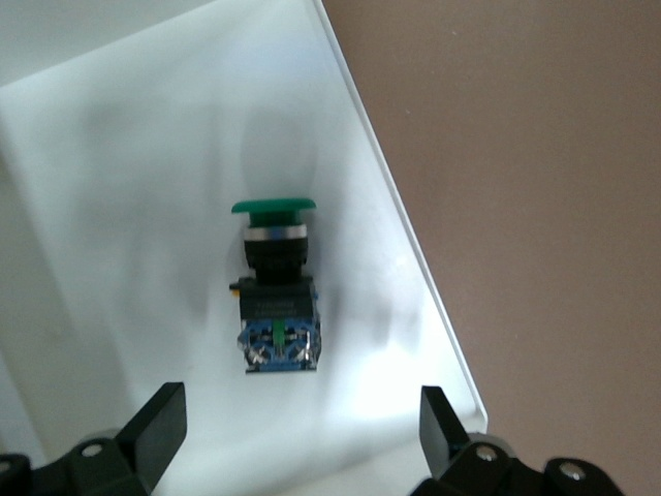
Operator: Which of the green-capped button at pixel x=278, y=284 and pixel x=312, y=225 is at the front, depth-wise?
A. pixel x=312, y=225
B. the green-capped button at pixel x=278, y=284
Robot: B. the green-capped button at pixel x=278, y=284
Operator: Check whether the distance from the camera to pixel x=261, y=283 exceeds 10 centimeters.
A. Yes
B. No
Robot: A. Yes
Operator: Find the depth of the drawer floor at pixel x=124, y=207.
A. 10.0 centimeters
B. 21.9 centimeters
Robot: B. 21.9 centimeters
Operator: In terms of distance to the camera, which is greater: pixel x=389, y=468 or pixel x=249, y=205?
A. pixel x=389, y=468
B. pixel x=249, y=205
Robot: A. pixel x=389, y=468
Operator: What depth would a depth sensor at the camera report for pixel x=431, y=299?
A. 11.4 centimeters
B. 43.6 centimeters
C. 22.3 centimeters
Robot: C. 22.3 centimeters
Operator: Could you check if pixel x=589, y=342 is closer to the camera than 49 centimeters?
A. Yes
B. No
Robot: A. Yes
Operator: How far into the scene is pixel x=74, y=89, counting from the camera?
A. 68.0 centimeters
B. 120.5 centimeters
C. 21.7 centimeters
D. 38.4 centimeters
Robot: C. 21.7 centimeters
